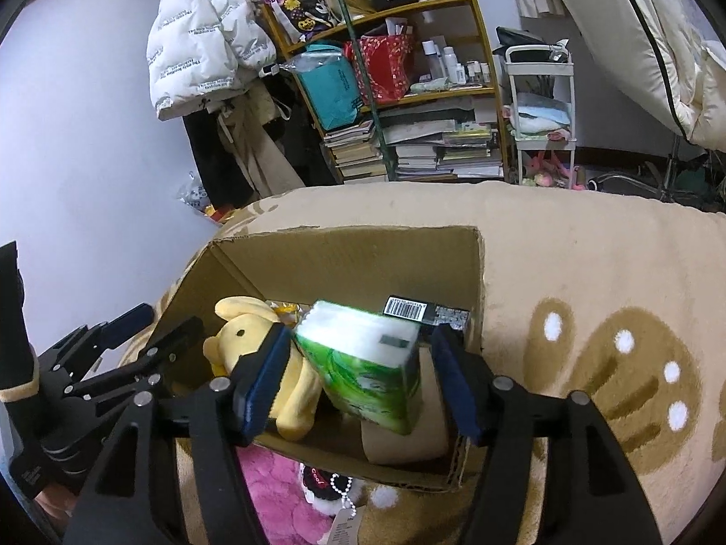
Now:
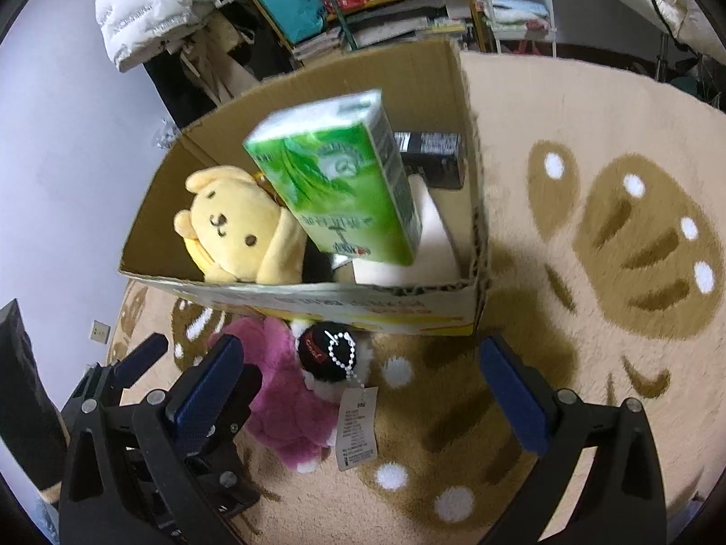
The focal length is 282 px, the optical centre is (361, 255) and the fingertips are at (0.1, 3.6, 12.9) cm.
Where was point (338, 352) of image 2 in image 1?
[337, 482]
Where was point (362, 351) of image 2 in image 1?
[357, 480]
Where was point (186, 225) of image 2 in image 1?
[214, 352]
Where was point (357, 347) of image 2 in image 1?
[353, 480]
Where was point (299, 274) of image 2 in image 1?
[313, 416]
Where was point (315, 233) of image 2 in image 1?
[337, 401]
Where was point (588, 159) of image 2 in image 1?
[586, 315]
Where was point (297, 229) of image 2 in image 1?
[316, 381]
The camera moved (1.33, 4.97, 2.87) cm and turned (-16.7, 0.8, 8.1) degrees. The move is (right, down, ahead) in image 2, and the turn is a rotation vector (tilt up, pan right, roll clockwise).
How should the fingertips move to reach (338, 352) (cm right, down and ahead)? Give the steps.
Same point in image 1: (337, 482)
Lens distortion: too large to triangulate
Depth ~ 14.7 cm
Right of the camera ~ -1.3 cm
Down from the camera ~ 5.2 cm
Offset = (right, down, depth) - fingertips = (-1.3, 5.2, 14.7) - (0.1, 3.6, 12.9) = (-1.4, 1.6, 1.8) cm
Would the fingertips close on that exact spot? no
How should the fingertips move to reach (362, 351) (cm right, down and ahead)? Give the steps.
Same point in image 1: (357, 480)
Lens distortion: too large to triangulate
Depth ~ 17.1 cm
Right of the camera ~ 0.1 cm
Down from the camera ~ 6.0 cm
Offset = (right, down, depth) - fingertips = (0.1, 6.0, 17.1) - (0.1, 3.6, 12.9) = (0.0, 2.4, 4.2) cm
Would the fingertips close on that exact spot? no
